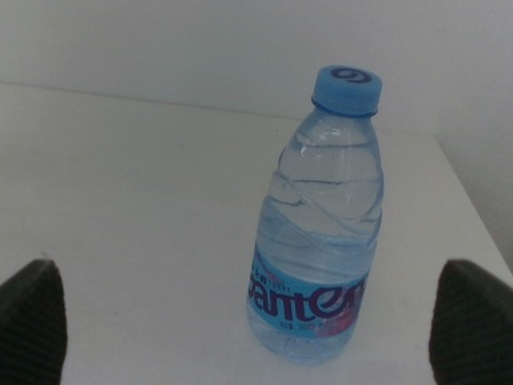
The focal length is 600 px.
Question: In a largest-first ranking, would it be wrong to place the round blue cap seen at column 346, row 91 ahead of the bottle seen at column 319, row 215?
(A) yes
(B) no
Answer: (A) yes

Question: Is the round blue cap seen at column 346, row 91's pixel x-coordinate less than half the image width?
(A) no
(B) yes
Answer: (A) no

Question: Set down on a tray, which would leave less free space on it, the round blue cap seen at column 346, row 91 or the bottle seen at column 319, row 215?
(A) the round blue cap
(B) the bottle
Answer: (B) the bottle

